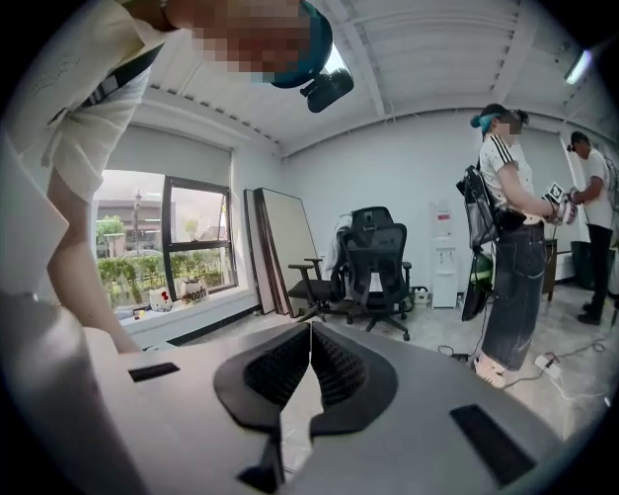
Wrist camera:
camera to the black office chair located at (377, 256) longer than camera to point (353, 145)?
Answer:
no
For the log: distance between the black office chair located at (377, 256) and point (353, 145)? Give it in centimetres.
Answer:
226.0 cm
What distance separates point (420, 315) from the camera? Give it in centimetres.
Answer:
144.6 cm
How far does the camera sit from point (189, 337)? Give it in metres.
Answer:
1.443 m
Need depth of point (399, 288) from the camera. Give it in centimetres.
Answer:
122.8 cm
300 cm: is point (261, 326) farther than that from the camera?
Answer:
no
